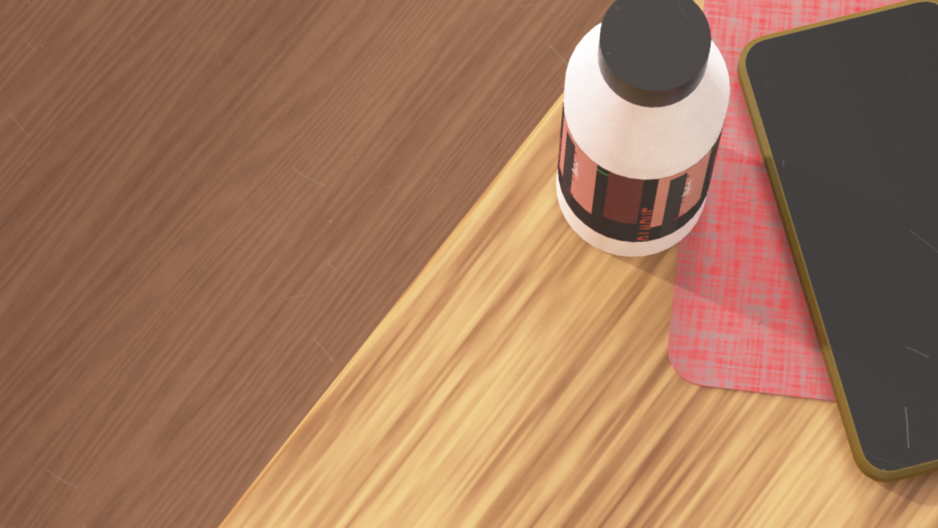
1. Estimate the real-world distance between pixel (37, 217) and the bottle near (641, 126). Round it.
0.84 m
2. Tell me whether pixel (847, 298) is closer to the camera than pixel (556, 83).
yep
3. Based on this photo, what's the distance between pixel (156, 184) and pixel (847, 298)? Round it.
0.78 m
